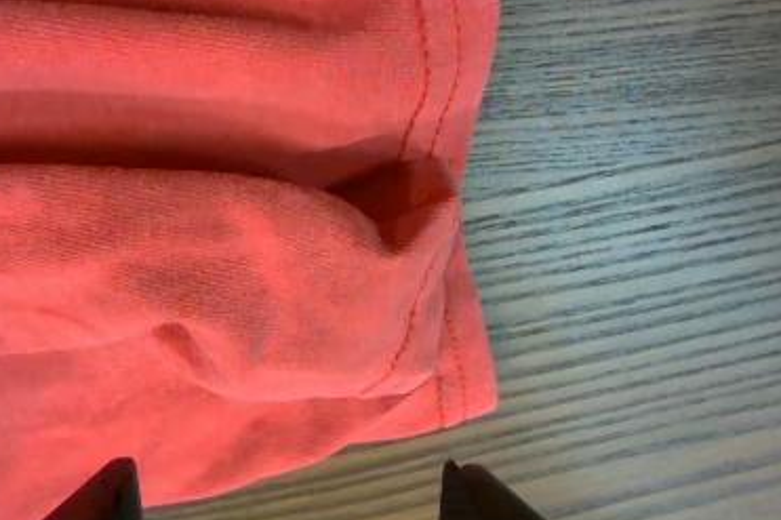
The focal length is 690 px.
Prompt: am I lined up on the red cloth at (57, 100) to within 3.2 cm
(1) No
(2) Yes
Response: (1) No

Prompt: how much further does the gripper need to advance to be level with the red cloth at (57, 100)
(1) 2.5 cm
(2) 4.8 cm
Response: (2) 4.8 cm

